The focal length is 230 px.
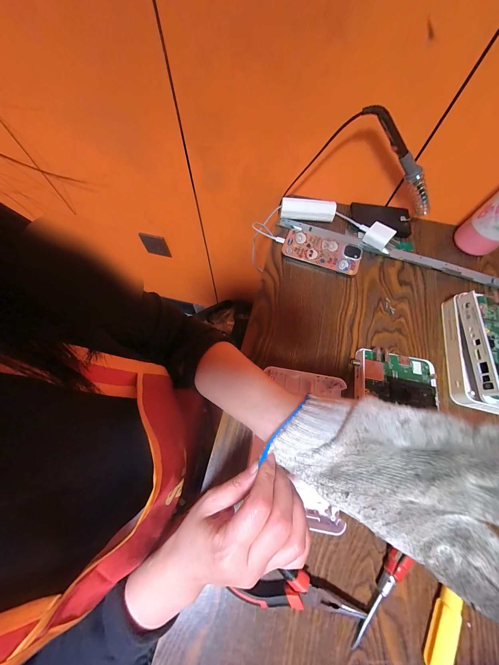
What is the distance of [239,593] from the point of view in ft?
0.79

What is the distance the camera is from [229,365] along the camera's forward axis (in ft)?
0.82

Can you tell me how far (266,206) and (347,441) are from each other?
0.66 m

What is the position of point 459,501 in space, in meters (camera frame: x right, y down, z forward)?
(0.134, 0.108, 0.144)

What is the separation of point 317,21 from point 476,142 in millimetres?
333

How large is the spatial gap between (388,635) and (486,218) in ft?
1.92

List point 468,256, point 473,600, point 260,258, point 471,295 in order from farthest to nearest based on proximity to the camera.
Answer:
point 260,258 > point 468,256 > point 471,295 > point 473,600

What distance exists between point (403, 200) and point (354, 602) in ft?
2.01

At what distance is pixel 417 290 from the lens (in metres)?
0.41

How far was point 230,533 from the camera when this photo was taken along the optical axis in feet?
0.51

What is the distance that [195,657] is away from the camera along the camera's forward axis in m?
0.23

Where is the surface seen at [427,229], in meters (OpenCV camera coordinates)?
(0.362, -0.210, 0.458)

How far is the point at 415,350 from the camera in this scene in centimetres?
36.3

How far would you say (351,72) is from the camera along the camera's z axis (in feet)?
1.20

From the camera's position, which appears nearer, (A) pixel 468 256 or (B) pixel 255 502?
(B) pixel 255 502

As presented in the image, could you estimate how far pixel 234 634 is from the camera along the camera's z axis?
0.24 metres

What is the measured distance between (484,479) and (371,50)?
21.16 inches

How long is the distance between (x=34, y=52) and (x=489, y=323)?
806mm

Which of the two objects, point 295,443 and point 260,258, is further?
point 260,258

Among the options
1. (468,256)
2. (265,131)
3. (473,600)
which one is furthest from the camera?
(468,256)

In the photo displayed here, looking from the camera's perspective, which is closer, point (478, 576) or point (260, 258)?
point (478, 576)

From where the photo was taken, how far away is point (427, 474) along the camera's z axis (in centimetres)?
15.3

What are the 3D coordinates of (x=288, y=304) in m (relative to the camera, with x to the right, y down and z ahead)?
(0.070, -0.050, 0.404)
